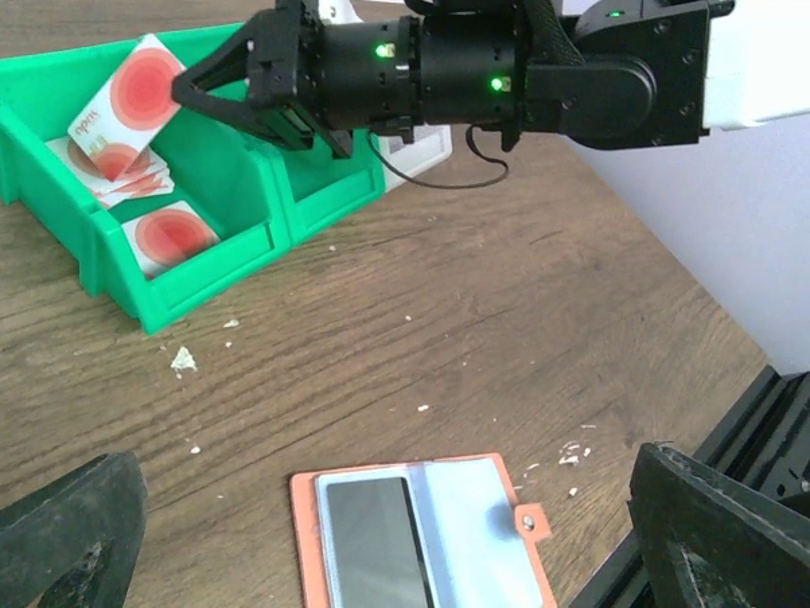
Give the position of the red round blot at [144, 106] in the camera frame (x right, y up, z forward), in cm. -15.0, 11.4, 32.6
